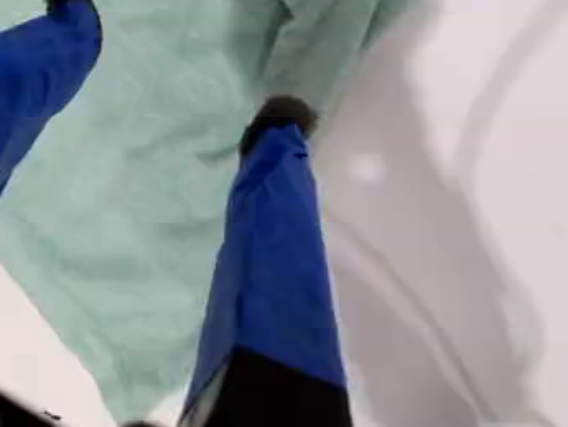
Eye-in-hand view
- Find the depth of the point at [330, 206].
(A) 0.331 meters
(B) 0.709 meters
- A
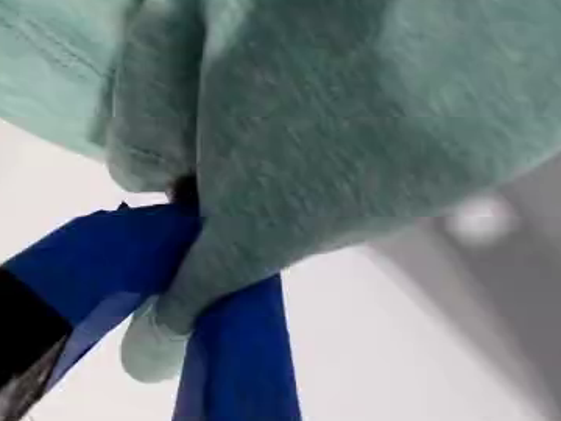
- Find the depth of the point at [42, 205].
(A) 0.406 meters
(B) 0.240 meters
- B
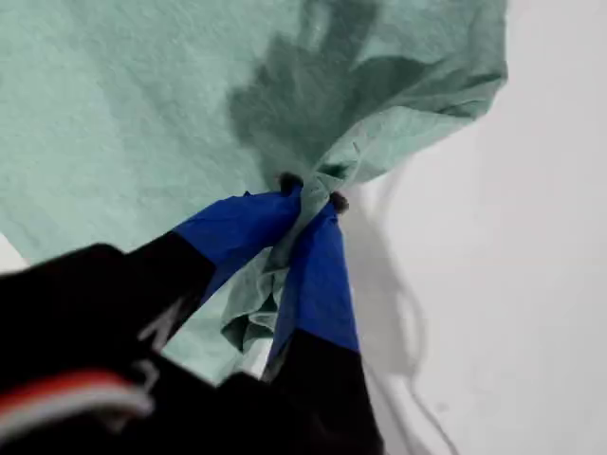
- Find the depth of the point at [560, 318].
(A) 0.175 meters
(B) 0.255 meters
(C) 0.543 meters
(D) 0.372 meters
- B
